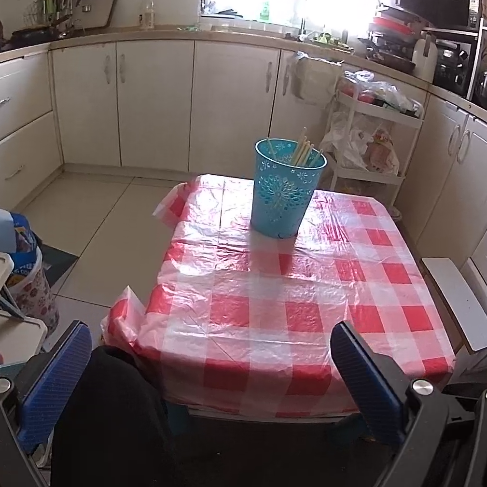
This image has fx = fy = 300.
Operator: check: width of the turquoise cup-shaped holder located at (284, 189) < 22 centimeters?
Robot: yes
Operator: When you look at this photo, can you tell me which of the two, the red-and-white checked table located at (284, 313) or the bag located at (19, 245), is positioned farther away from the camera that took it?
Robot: the bag
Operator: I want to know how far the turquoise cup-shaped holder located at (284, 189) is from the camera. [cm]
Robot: around 49.0 centimeters
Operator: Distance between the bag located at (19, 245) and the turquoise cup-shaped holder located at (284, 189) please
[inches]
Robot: around 26.3 inches
